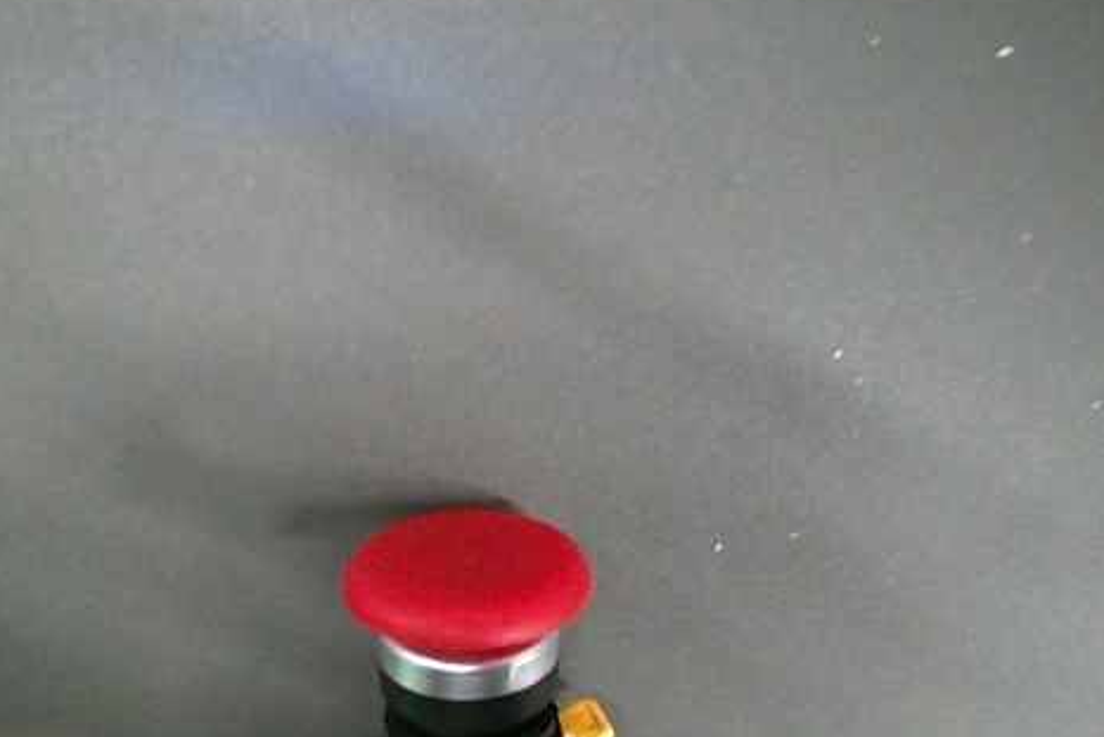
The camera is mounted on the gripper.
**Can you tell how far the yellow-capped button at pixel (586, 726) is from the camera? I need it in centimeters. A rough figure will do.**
~17cm

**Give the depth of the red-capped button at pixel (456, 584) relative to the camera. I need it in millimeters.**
~136mm

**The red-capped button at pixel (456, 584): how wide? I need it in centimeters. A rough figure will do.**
~4cm

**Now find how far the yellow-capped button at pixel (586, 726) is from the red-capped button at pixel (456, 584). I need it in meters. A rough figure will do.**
~0.05m

